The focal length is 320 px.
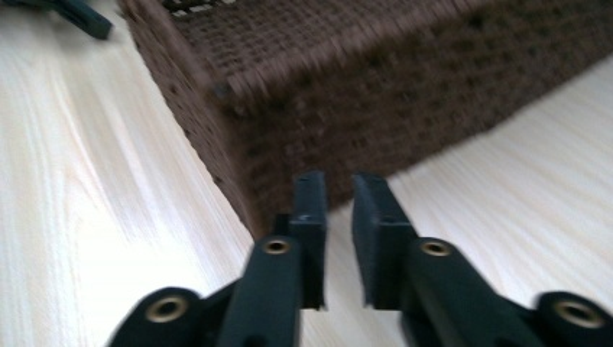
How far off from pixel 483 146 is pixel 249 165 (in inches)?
7.44

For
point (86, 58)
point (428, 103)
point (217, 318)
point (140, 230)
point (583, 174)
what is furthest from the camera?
point (86, 58)

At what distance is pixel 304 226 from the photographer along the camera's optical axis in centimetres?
7.7

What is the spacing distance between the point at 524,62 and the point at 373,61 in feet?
0.437

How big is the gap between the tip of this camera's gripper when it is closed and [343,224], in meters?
0.092

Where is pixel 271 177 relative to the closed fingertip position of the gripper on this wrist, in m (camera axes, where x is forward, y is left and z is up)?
(0.033, 0.025, 0.005)

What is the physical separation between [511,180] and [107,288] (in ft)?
0.875

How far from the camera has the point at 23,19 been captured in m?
0.320

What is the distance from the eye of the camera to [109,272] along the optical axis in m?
0.182

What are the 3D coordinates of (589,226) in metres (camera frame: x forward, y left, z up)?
(0.200, -0.182, -0.034)

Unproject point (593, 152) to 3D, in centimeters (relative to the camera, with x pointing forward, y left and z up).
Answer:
(23.4, -21.6, 1.6)

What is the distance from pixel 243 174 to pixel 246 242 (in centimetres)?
7.1

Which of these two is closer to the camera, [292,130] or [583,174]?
[292,130]

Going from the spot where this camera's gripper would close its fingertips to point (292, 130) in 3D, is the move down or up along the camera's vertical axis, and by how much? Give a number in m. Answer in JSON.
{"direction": "up", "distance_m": 0.024}

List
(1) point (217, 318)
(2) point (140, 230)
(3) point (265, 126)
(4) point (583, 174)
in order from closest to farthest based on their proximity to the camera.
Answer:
(1) point (217, 318), (3) point (265, 126), (2) point (140, 230), (4) point (583, 174)

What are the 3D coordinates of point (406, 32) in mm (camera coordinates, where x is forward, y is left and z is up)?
(128, -41, 58)

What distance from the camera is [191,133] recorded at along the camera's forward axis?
0.202 metres

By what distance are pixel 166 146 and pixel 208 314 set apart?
0.198 m

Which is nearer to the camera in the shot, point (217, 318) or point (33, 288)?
point (217, 318)

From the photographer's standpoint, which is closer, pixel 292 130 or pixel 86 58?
pixel 292 130

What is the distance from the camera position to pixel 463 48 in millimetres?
154

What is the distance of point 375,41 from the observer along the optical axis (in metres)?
0.123

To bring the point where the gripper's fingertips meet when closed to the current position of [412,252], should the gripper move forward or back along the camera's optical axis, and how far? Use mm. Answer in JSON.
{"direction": "back", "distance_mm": 44}

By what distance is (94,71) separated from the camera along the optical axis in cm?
27.8

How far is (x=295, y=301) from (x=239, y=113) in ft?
0.247

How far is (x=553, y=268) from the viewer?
0.608 feet

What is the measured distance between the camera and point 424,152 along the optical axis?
0.703ft
